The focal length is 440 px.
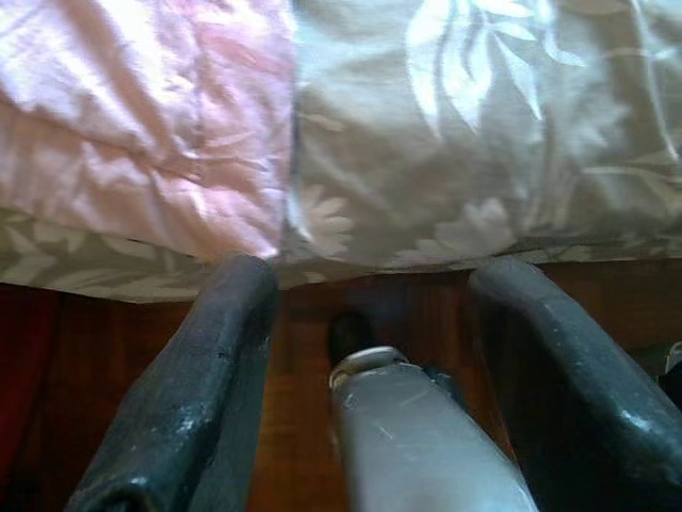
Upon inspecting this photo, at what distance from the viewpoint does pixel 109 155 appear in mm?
227

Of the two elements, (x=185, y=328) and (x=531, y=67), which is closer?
(x=185, y=328)

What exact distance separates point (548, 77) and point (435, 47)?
67 millimetres

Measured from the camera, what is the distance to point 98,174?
23.2cm

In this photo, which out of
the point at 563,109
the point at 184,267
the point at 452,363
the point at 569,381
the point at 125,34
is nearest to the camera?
the point at 569,381

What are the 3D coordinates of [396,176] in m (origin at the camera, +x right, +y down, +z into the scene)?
(0.033, -0.046, 0.254)

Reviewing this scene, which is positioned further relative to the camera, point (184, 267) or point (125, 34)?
point (184, 267)

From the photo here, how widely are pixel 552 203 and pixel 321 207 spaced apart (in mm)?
145

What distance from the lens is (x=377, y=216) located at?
269 millimetres

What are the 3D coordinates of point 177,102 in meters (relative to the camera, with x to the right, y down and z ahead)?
(-0.083, -0.077, 0.220)

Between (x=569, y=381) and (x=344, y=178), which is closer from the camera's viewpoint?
(x=569, y=381)

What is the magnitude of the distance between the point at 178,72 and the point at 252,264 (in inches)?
6.69

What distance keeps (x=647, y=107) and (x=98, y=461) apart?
0.301m

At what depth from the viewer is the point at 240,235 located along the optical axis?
0.787 ft

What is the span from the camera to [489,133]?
246 mm

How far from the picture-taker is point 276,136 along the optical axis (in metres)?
0.231

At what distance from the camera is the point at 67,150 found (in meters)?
0.227

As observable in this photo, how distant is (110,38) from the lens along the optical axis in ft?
0.705

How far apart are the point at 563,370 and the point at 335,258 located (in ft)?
0.789

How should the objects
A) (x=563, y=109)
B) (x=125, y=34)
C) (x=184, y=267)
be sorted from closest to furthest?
(x=125, y=34) < (x=563, y=109) < (x=184, y=267)

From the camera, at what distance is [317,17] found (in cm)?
23.8

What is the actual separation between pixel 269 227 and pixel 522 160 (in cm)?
15.3

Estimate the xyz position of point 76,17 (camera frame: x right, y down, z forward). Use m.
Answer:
(-0.132, -0.118, 0.215)
